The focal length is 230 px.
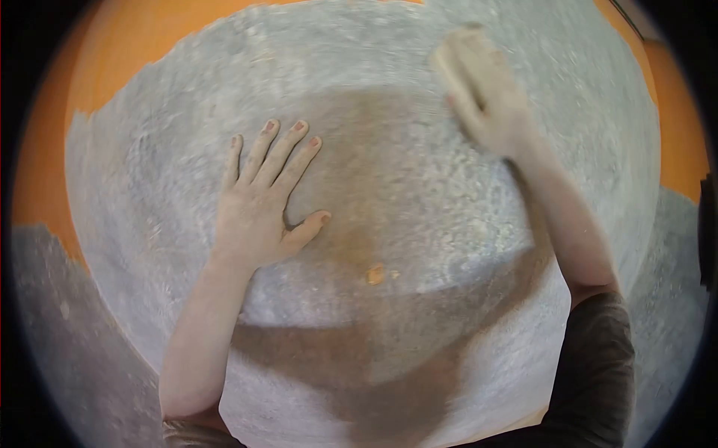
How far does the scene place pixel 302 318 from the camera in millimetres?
321

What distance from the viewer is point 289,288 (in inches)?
11.75

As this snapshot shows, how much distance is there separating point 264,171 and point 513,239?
1.141 feet

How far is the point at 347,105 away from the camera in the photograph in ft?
0.706

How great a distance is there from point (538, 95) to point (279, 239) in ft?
1.306

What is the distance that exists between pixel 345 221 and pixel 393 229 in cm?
5.9

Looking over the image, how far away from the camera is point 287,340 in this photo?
13.33 inches

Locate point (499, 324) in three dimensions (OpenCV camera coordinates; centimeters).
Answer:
(26.9, 18.3, 37.3)

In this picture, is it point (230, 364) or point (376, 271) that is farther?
point (230, 364)

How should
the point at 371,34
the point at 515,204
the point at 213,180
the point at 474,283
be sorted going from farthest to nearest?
the point at 474,283 → the point at 515,204 → the point at 213,180 → the point at 371,34

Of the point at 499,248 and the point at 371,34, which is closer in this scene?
the point at 371,34

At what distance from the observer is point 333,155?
0.768 ft

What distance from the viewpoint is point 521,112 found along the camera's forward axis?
0.187 meters

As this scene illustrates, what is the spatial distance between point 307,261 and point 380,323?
0.152 meters

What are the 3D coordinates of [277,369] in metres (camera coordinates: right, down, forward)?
(-0.171, 0.270, 0.373)

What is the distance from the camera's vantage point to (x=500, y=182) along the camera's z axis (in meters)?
0.261

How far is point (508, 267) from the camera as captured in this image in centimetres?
31.8

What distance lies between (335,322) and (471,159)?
0.296m

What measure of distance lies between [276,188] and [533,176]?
0.921 feet

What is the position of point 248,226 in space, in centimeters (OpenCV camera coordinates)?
(-11.9, -0.7, 21.7)

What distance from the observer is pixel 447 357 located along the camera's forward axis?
394mm

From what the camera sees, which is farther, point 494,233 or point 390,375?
point 390,375

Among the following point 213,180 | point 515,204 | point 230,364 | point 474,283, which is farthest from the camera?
point 230,364
